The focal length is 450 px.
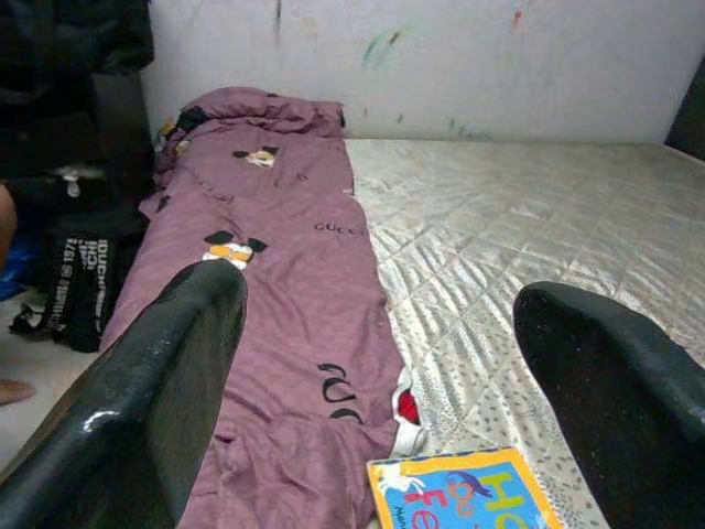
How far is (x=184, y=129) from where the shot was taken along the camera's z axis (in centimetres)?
127.6

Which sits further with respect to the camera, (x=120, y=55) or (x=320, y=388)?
(x=120, y=55)

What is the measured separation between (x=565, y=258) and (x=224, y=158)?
842 mm

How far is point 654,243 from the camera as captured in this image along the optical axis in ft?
3.260

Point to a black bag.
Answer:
(83, 277)

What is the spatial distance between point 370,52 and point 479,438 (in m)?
1.183

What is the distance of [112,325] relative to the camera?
659mm

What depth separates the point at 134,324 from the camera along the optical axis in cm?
7.1

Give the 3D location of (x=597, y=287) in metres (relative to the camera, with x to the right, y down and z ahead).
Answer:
(0.453, 0.042, 0.825)

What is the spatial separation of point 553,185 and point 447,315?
0.729 m

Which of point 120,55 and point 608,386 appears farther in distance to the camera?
point 120,55

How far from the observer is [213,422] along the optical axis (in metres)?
0.087

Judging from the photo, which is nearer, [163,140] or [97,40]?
[97,40]

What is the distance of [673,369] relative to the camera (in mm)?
61

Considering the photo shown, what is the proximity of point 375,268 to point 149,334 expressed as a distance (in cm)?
73.3

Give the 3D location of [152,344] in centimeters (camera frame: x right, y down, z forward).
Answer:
(-2.9, 1.2, 6.5)

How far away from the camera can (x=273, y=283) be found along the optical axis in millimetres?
730

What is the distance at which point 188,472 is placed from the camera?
0.245 feet
